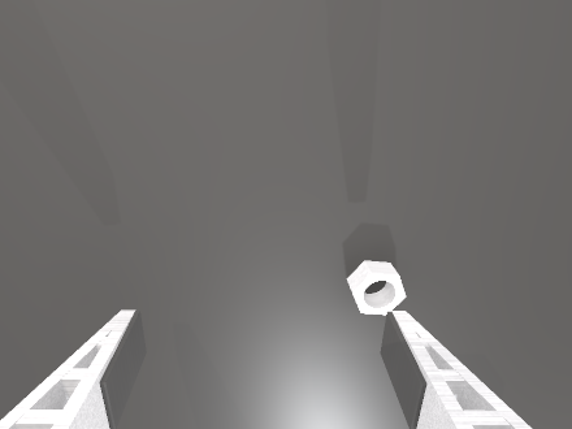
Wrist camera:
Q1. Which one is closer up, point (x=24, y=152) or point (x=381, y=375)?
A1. point (x=24, y=152)

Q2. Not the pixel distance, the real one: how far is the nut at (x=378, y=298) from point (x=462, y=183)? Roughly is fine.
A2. 5cm

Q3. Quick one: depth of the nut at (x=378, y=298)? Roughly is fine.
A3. 14cm

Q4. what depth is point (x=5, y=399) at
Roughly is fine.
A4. 14cm

